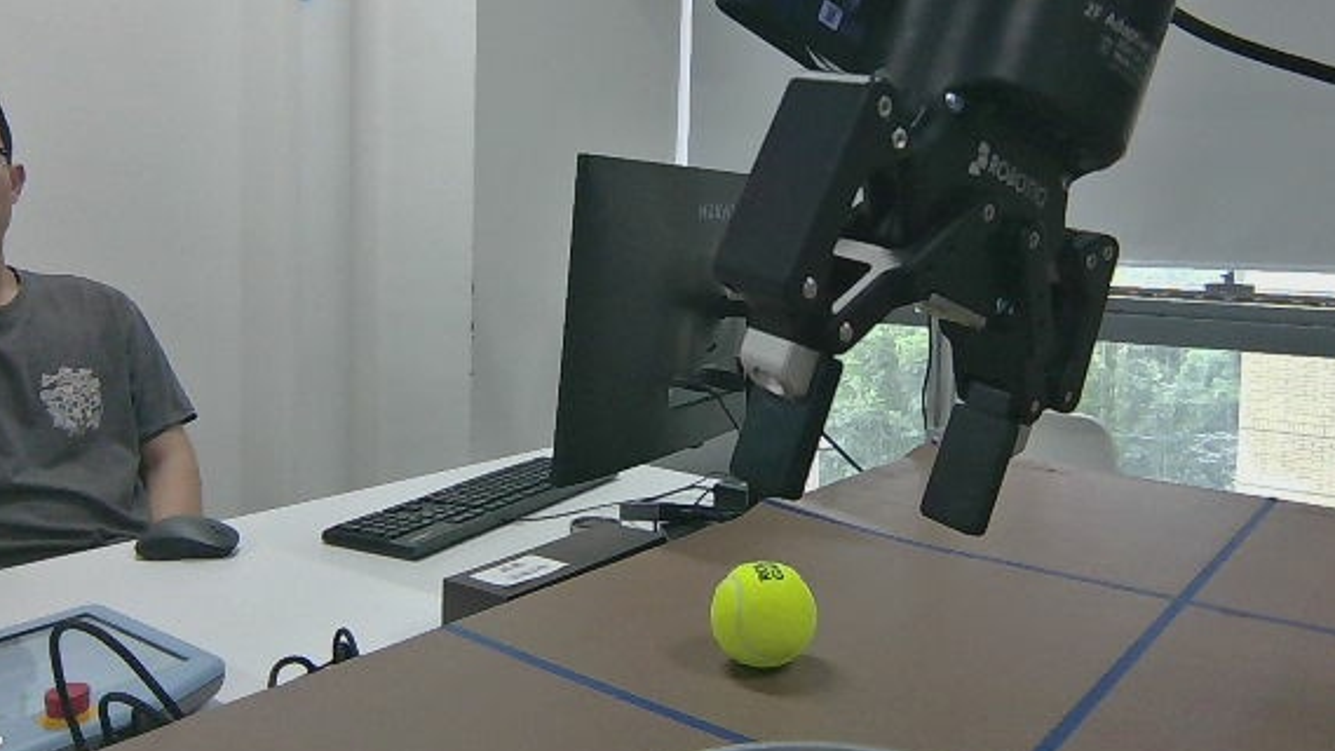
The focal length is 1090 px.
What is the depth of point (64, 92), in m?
2.32
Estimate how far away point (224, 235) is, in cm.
261.7
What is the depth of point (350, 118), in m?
2.55
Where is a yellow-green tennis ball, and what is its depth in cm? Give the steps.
Pixel: (763, 613)
Endpoints: (763, 562), (763, 667)
Size in the image = 667 - 562 = 105 px
True size ~ 6.4 cm
Distance = focal length * true size / size in the image = 1090 * 6.4 / 105 = 66.4 cm
